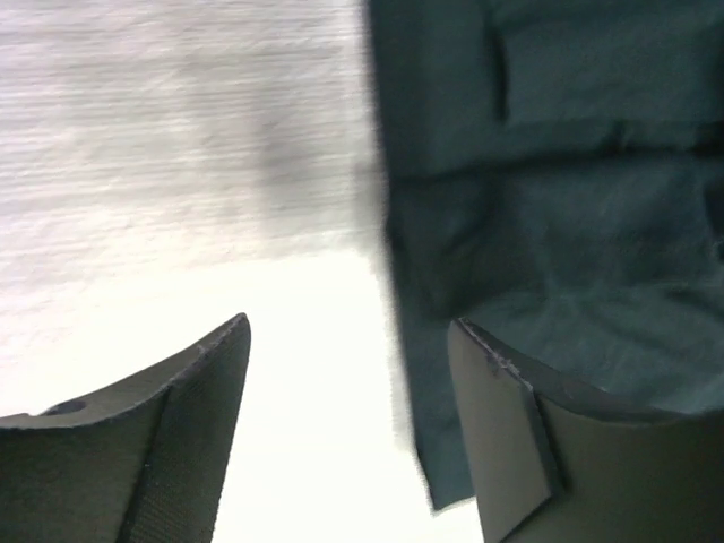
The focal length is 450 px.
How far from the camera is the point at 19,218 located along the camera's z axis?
0.553ft

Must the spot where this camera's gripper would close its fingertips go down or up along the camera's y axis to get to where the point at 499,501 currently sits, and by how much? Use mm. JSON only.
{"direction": "down", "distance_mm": 35}

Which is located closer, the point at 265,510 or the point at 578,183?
the point at 578,183

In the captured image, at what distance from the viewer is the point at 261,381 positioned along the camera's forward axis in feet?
0.718

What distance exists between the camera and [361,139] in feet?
0.578

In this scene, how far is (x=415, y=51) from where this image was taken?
0.163 metres

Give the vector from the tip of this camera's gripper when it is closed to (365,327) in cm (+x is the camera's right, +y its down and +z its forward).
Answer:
(0.5, 0.8, 6.6)

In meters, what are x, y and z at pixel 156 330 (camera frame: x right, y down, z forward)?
(-0.092, 0.025, 0.198)

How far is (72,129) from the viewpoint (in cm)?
15.8

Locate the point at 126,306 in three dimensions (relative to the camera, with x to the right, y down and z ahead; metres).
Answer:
(-0.102, 0.014, 0.191)

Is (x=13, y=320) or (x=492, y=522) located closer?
(x=492, y=522)

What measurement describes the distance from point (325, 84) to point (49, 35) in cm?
9.2

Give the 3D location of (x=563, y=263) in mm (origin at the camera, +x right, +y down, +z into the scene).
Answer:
(88, -5, 194)

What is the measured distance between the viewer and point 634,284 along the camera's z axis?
19.7 centimetres

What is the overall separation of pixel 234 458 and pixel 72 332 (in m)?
0.104

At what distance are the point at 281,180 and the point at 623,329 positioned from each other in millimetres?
174

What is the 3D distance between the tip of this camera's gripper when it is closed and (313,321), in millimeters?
63

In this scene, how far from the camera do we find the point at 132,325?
0.195 meters

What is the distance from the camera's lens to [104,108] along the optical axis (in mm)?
157

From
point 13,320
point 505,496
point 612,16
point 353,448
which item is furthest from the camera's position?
point 353,448

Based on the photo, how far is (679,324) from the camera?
8.44 inches

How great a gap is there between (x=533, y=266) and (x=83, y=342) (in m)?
0.201

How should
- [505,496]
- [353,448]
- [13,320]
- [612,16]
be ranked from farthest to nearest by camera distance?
[353,448] > [13,320] > [612,16] > [505,496]

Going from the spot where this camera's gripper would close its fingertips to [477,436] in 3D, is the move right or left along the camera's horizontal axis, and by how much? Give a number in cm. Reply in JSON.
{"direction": "right", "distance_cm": 3.4}

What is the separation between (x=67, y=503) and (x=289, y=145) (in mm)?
141

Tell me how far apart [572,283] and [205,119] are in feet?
0.550
